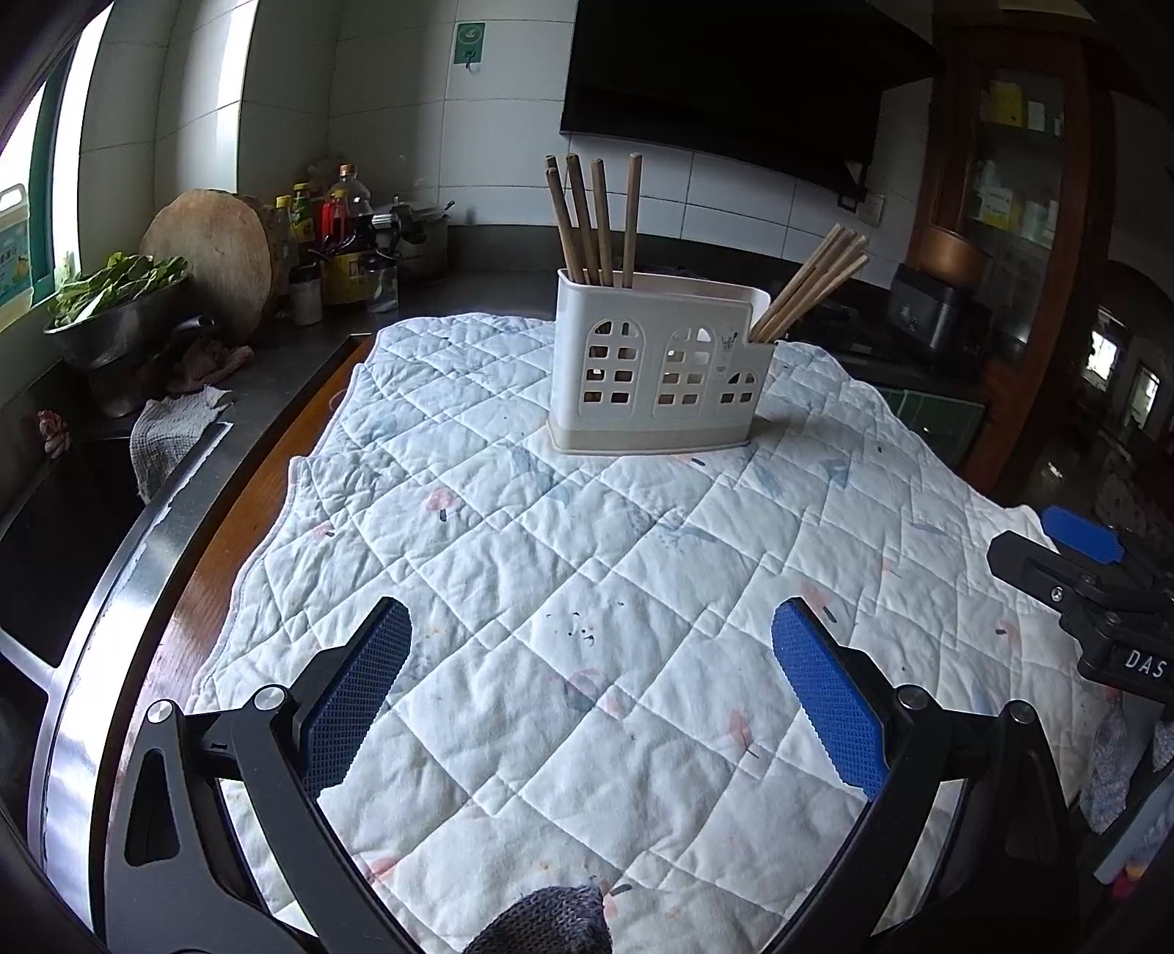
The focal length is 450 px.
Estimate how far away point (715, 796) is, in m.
0.17
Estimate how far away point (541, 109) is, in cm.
86.0
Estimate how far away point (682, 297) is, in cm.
31.2
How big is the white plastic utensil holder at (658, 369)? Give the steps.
True span ≈ 15.7 cm
Edges: (656, 452), (669, 276)
Apparent span = √((669 - 656)² + (452 - 276)²) = 176 px
